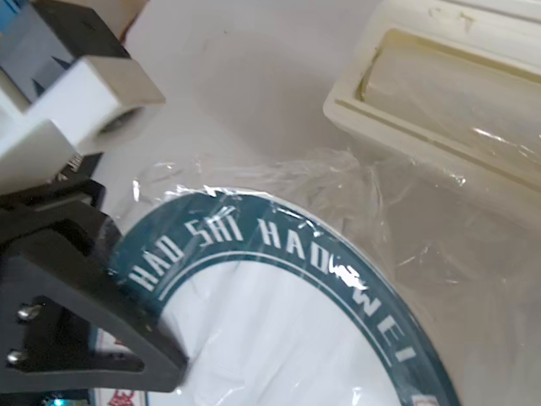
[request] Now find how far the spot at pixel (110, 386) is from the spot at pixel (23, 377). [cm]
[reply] 3.5
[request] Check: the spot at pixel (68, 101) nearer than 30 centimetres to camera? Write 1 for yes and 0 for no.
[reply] 1
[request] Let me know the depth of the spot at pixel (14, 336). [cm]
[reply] 21.7
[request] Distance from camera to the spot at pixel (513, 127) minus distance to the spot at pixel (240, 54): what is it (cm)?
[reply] -20.1
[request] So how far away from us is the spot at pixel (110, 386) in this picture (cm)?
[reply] 21.8
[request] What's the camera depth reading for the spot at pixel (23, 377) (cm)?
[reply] 21.8
